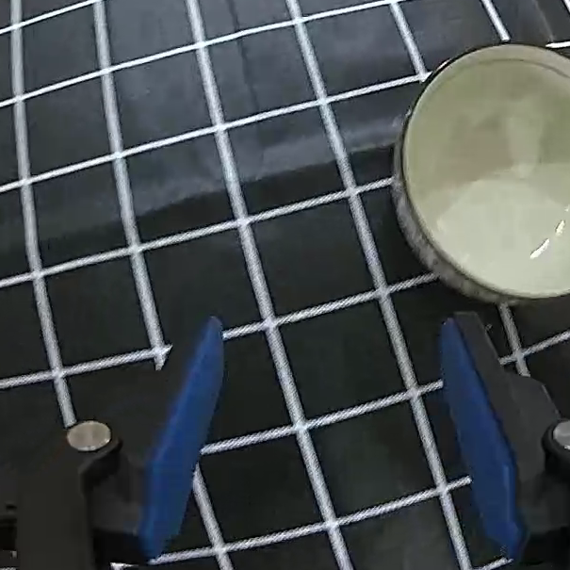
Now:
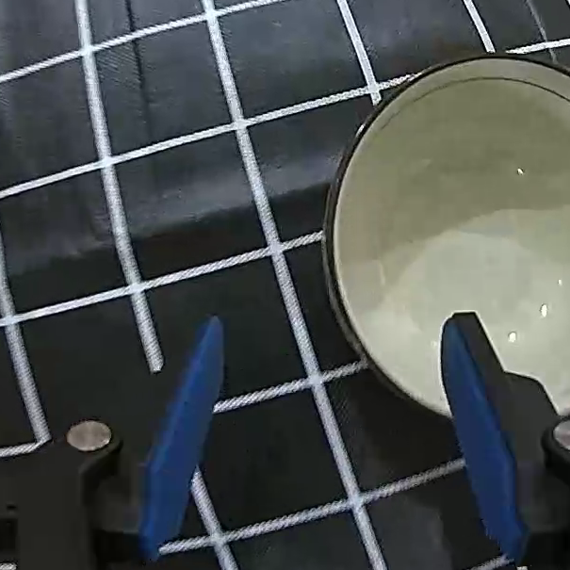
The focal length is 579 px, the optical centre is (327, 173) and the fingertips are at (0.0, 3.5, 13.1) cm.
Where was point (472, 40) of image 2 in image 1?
[495, 38]
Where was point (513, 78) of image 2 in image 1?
[525, 60]
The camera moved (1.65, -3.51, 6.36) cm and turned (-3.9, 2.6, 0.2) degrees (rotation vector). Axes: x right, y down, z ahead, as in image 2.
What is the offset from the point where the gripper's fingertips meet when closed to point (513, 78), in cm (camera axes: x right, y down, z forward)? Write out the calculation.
Match in image 1: (525, 60)
Lens distortion: too large to triangulate
Estimated depth ≈ 16.4 cm
Right of the camera ≈ 5.5 cm
Down from the camera ≈ -2.8 cm
From the fingertips = (right, down, depth) − fingertips = (5.5, -2.8, 16.4) − (0.0, 3.5, 13.1) = (5.5, -6.3, 3.3) cm
Between the fingers? no
